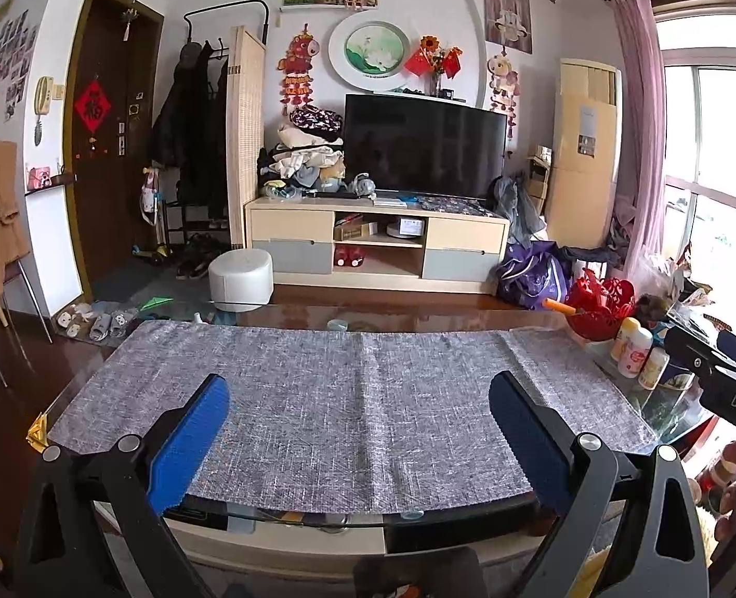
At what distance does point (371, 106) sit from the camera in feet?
5.794

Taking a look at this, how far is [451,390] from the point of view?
515 millimetres

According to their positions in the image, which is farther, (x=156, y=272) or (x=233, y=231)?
(x=156, y=272)

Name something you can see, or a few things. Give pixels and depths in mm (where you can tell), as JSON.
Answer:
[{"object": "TV cabinet", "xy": [376, 247]}, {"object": "white stool", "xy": [240, 283], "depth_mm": 1336}, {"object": "dark bin", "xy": [424, 584]}]

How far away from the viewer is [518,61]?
5.517 ft

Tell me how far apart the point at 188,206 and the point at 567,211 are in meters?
2.601

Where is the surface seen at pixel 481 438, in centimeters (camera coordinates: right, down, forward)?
(16.6, 20.4, 41.7)

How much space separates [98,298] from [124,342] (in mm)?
1465

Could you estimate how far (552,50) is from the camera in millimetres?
1606

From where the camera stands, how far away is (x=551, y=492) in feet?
0.210

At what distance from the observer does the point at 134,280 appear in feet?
5.628

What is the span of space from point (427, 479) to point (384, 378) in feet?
0.696

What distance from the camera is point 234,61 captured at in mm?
1188

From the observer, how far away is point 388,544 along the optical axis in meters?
0.404

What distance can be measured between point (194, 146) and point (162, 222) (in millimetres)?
590

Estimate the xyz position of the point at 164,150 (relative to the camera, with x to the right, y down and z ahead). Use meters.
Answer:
(-1.308, -0.944, 1.589)

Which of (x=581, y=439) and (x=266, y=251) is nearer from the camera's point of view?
(x=581, y=439)

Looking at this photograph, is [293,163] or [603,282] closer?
[603,282]
